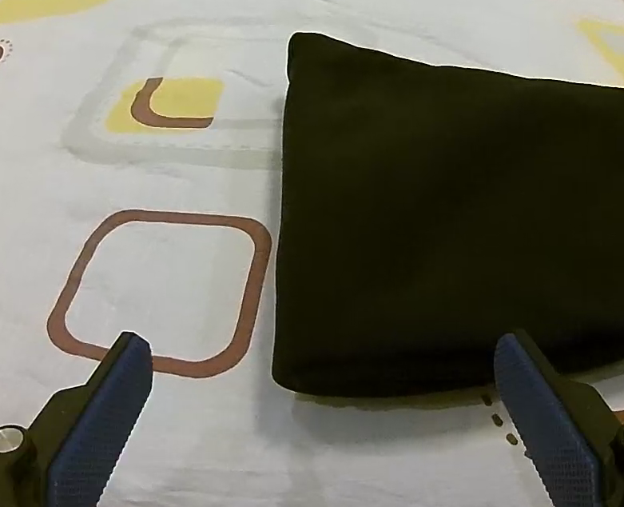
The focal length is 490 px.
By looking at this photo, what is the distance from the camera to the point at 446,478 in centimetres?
18.1

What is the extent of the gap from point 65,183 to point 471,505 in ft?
0.967

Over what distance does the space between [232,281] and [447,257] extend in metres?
0.108

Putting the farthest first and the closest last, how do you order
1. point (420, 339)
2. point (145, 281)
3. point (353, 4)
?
1. point (353, 4)
2. point (145, 281)
3. point (420, 339)

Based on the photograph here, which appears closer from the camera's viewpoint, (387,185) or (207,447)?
(207,447)

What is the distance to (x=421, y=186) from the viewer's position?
220 mm

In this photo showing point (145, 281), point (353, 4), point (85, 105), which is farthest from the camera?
point (353, 4)

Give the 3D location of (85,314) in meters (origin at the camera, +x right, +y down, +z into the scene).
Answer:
(-0.116, 0.033, 0.230)

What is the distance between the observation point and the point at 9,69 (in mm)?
392

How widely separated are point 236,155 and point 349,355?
17.9 cm

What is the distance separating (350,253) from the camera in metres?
0.198

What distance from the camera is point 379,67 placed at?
0.285m

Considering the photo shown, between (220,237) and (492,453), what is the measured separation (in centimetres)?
17.6

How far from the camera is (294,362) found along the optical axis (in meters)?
0.176

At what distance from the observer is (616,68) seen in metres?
0.404

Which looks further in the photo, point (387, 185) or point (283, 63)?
point (283, 63)

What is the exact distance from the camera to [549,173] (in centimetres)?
22.9

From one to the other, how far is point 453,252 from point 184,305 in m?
0.130

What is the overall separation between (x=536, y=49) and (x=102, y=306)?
437mm

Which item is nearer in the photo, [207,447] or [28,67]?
[207,447]

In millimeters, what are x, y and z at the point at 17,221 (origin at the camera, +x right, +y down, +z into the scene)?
(-185, -16, 267)

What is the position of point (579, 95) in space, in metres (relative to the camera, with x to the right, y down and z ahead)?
(0.169, -0.096, 0.262)

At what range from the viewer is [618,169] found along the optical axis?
0.230 m
